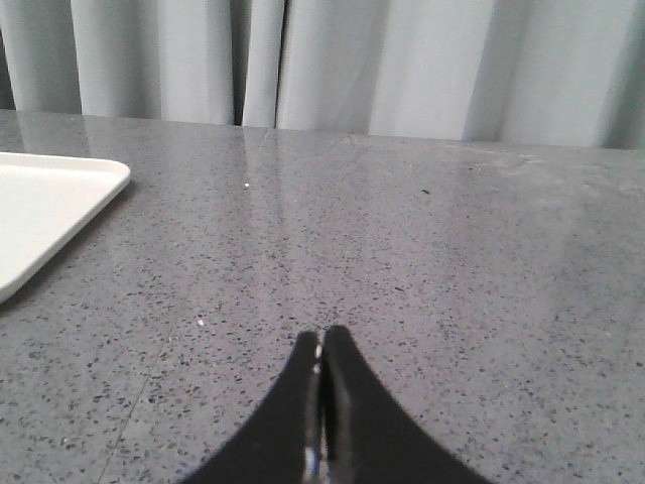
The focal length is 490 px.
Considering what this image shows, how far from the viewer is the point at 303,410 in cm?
7.9

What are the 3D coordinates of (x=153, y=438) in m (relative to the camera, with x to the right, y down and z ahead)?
(-0.064, 0.081, 0.194)

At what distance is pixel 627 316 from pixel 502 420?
0.434ft

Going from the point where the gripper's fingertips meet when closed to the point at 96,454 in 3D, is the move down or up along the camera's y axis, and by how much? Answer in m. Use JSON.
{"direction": "down", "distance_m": 0.051}

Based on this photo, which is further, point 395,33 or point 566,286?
point 395,33

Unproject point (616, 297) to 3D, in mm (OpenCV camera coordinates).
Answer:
(183, 42, 308)

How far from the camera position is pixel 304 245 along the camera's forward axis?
13.55 inches

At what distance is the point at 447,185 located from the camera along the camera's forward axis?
474mm

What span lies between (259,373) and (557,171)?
1.415 ft

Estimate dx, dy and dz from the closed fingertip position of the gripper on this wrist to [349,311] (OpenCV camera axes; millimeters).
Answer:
(14, 13, 160)

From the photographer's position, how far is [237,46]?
596 millimetres

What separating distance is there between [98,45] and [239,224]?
0.366 meters

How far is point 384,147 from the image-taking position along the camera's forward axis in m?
0.573

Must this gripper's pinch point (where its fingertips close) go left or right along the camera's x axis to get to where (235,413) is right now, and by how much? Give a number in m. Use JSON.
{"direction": "left", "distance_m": 0.038}

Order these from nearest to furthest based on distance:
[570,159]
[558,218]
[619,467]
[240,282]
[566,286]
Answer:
[619,467], [240,282], [566,286], [558,218], [570,159]

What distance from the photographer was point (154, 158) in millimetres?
486

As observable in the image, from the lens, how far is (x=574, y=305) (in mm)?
298

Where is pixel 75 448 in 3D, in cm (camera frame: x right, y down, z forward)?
(-9.2, 8.2, 18.8)

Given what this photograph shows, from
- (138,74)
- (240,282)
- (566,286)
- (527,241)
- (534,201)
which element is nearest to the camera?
(240,282)

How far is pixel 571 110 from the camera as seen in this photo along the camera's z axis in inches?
24.62

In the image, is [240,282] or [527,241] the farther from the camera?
[527,241]

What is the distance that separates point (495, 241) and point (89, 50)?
50.8cm

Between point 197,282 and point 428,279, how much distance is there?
14.3 centimetres

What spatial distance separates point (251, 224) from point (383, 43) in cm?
35.5

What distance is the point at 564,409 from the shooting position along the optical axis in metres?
0.221

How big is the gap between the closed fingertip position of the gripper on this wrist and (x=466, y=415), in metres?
0.124

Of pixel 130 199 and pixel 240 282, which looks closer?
pixel 240 282
